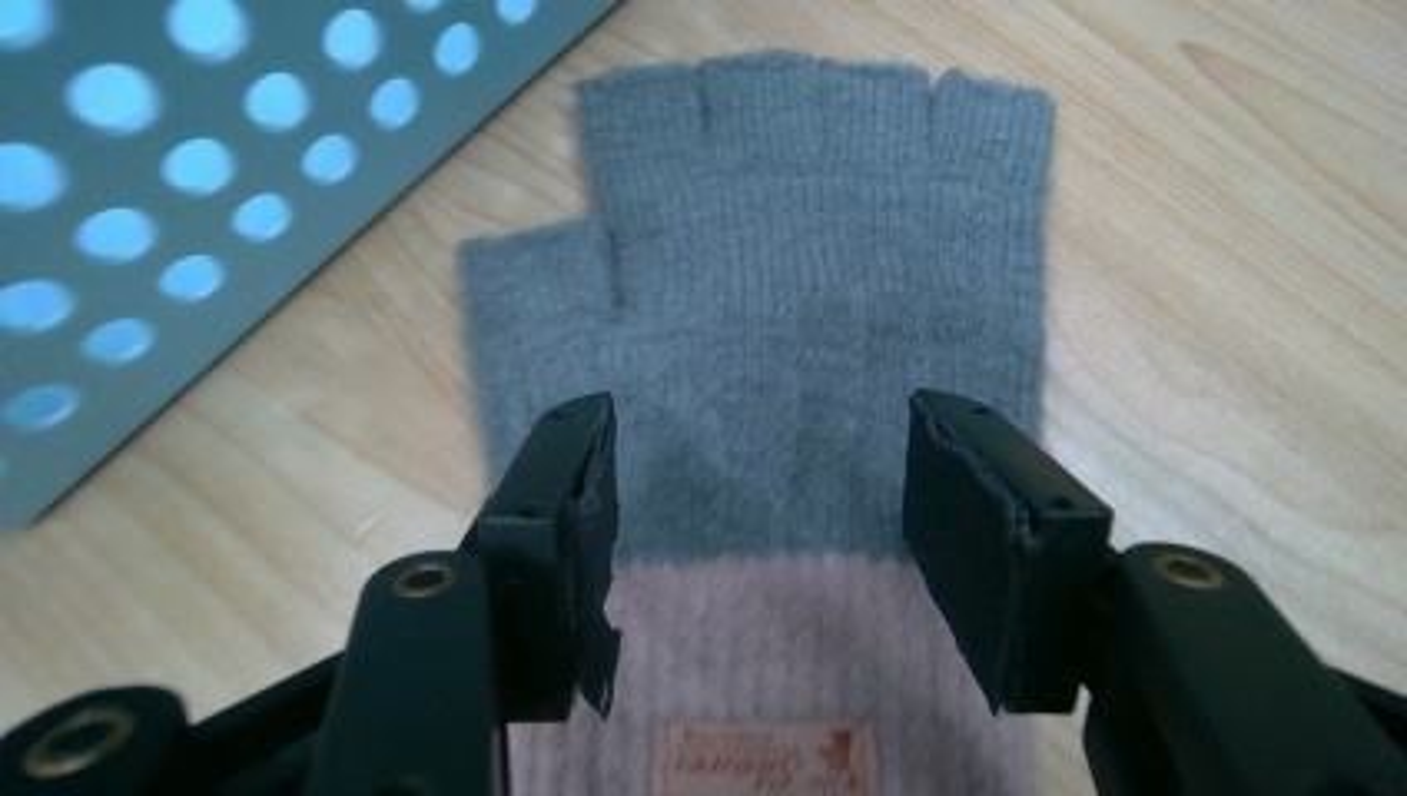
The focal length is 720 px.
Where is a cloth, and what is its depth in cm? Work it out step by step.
Pixel: (794, 273)
Opposite edges: (758, 54), (758, 721)
Size in the image = 721 - 54 = 667 px
True size: about 13.0 cm
Distance from the camera = focal length * true size / size in the image = 720 * 13.0 / 667 = 14.0 cm
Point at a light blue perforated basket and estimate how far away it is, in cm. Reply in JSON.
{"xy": [220, 124], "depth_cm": 10.4}
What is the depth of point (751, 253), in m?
0.14
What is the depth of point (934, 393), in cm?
9.8
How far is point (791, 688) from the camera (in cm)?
12.2
